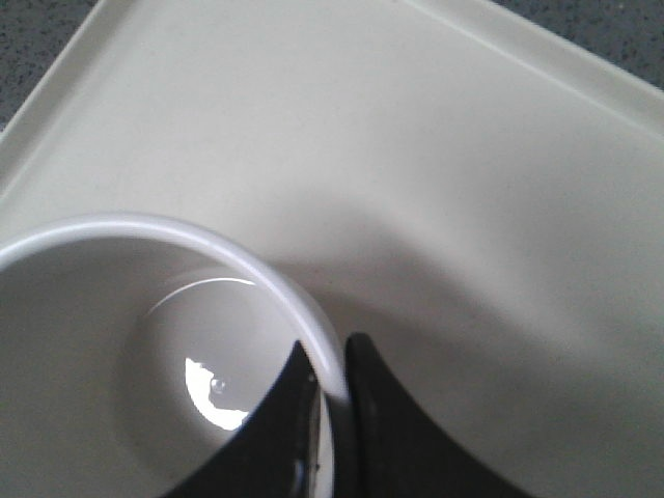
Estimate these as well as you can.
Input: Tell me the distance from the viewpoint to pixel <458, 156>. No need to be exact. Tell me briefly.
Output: About 8 in from the camera.
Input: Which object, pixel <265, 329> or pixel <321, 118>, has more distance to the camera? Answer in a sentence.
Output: Pixel <321, 118> is further away.
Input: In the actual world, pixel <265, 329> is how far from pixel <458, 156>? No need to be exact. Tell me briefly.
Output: Somewhere around 4 in.
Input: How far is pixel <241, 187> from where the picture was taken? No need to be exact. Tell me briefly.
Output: 8 in or so.
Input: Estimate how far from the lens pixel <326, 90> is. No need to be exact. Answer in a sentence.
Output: Its depth is about 8 in.
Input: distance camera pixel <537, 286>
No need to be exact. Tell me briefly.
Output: Roughly 7 in from the viewpoint.
